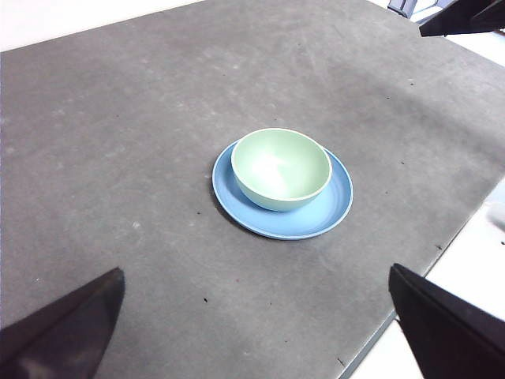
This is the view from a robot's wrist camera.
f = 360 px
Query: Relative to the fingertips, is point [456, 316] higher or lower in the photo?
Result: lower
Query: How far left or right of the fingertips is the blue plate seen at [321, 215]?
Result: 86 mm to the right
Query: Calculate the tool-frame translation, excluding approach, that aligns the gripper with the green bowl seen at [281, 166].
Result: 34 mm to the right, 87 mm down
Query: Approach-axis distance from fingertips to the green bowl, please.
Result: around 424 mm
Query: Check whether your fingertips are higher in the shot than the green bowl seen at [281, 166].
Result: no
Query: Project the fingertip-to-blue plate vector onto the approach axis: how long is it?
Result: around 346 mm
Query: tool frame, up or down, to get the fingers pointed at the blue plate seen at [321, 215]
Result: down
